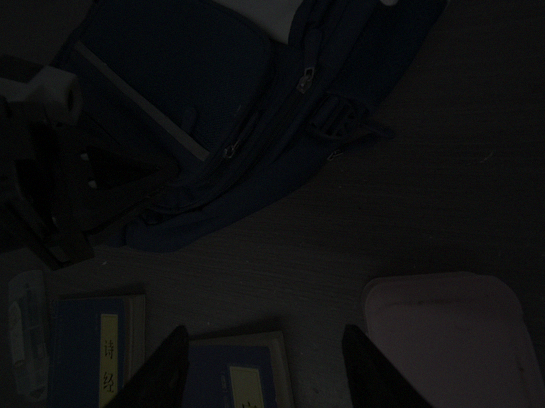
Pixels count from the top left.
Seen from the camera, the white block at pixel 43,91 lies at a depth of 0.16 m.
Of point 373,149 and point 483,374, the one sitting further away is point 373,149.
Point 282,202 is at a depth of 0.22 m.
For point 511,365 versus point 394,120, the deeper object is point 394,120.
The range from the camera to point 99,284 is 0.26 m.
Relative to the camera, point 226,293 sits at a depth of 0.22 m.
